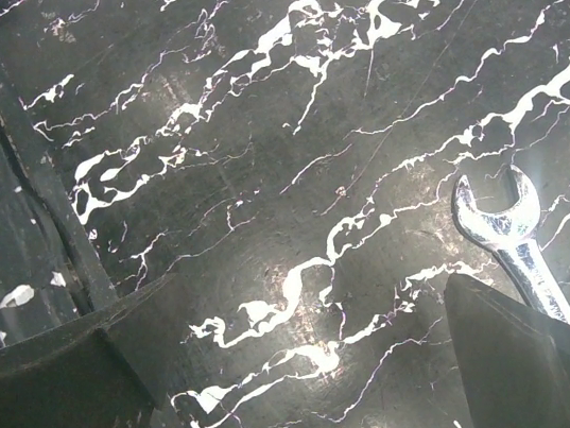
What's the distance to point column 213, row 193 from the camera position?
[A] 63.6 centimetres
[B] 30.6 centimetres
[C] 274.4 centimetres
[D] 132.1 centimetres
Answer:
B
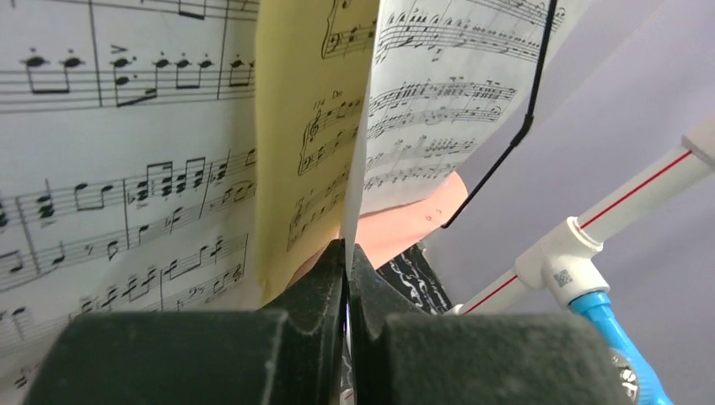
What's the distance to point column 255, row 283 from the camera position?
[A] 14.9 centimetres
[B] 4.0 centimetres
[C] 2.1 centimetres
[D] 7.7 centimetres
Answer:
A
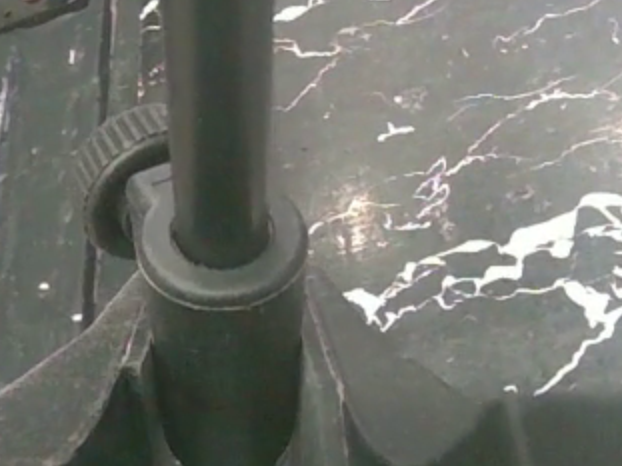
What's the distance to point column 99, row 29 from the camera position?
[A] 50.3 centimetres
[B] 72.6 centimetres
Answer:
A
